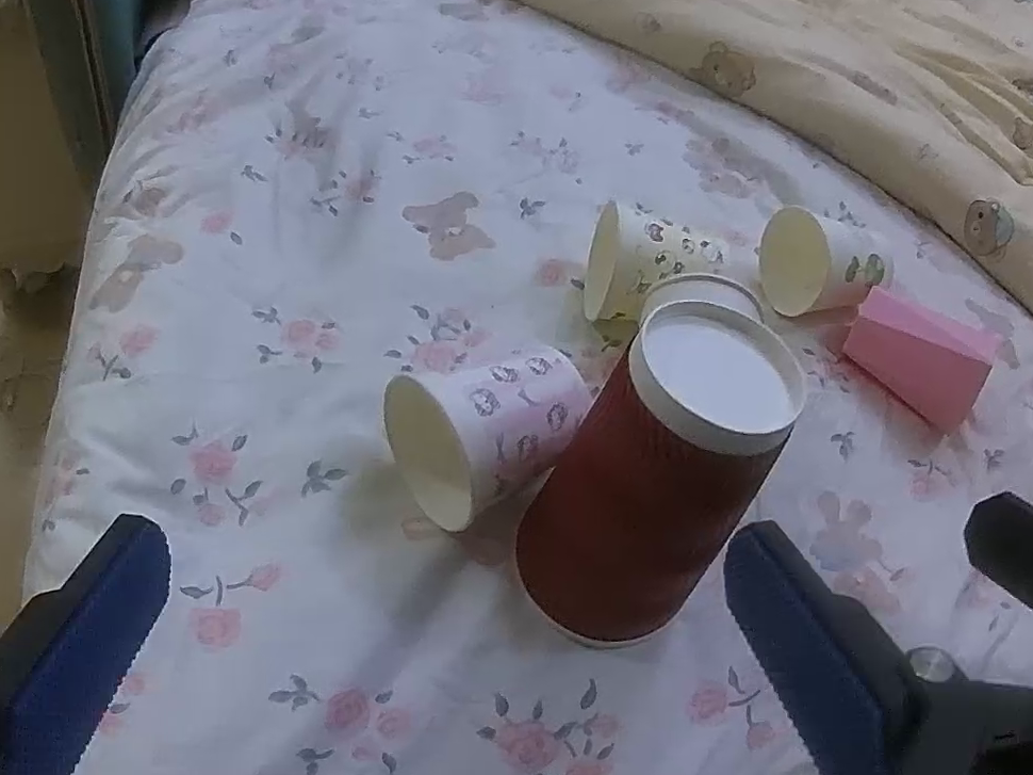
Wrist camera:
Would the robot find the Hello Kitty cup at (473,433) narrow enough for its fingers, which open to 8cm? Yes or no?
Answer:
yes
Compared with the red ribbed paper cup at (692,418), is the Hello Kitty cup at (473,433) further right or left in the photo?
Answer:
left
